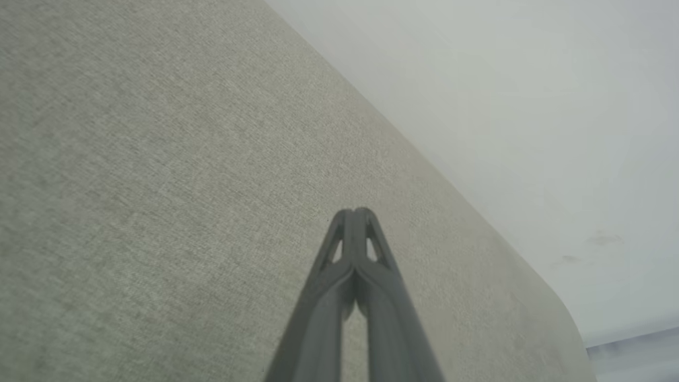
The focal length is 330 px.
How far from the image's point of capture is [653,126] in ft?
1.816

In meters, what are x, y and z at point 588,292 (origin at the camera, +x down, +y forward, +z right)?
(0.289, 0.859, 0.702)

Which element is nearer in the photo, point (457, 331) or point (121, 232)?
point (121, 232)

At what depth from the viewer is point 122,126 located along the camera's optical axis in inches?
7.02

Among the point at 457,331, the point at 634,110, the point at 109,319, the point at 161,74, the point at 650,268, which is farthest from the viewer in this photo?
the point at 650,268

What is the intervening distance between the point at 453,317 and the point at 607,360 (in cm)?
109.3

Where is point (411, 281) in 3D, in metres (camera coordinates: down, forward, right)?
(0.075, 0.272, 0.060)

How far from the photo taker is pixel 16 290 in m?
0.124

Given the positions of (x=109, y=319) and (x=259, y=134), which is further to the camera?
(x=259, y=134)

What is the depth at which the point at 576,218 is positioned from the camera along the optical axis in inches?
28.17

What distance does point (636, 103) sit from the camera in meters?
0.537

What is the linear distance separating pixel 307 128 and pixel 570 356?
499 millimetres

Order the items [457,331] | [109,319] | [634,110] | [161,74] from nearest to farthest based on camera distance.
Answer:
[109,319] → [161,74] → [457,331] → [634,110]

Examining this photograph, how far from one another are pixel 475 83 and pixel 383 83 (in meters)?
0.168

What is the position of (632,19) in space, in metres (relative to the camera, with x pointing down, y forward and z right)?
(-0.271, 0.465, 0.460)

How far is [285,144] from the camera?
255 mm

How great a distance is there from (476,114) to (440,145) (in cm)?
9.4

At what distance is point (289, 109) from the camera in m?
0.283

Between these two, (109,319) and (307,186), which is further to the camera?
(307,186)

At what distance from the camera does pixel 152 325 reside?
0.480 ft

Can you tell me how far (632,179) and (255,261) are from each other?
79.4cm

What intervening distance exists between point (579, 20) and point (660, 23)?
12.6 cm

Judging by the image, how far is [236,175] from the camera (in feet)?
0.691
